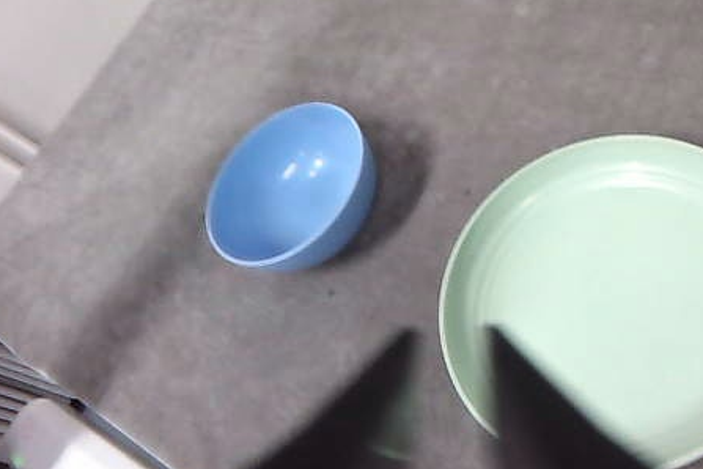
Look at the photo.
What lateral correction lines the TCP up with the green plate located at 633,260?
Right by 0.108 metres.
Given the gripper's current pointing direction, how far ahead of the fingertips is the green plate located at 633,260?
0.267 metres.
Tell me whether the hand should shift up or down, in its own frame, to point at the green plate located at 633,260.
Down.
